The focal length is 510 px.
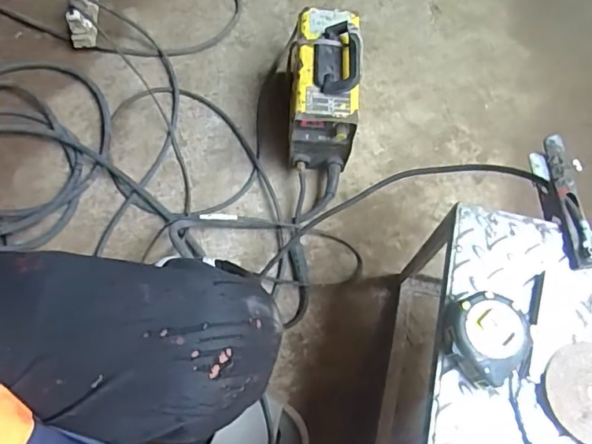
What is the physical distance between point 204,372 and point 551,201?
47.7cm

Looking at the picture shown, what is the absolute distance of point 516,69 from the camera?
1.080m

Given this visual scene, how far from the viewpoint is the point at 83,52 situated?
1.008m

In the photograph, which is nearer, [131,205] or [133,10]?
[131,205]

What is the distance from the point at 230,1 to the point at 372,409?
84.8cm

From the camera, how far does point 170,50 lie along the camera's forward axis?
1.029 metres

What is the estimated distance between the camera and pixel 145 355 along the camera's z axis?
308mm

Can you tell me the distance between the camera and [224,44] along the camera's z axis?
1050 mm

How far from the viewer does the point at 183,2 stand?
3.465 ft

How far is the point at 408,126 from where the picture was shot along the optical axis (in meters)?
0.983

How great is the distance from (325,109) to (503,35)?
575mm

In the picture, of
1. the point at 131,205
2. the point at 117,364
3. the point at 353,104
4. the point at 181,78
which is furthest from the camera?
the point at 181,78

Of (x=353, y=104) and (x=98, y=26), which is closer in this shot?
(x=353, y=104)

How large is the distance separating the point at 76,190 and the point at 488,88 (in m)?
0.814

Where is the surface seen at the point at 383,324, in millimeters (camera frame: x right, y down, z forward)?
(143, 167, 845)

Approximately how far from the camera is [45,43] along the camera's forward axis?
100.5 cm

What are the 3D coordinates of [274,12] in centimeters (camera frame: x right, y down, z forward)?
(-4.7, -45.6, 110.9)

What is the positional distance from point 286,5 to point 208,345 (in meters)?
0.960

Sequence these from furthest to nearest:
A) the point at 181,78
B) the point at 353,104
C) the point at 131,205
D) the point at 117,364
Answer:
the point at 181,78 → the point at 131,205 → the point at 353,104 → the point at 117,364

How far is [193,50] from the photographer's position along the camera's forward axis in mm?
1039

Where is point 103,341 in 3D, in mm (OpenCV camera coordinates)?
(-114, 71, 306)

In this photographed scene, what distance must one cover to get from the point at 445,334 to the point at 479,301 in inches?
1.89

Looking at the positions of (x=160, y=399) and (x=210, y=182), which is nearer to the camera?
(x=160, y=399)
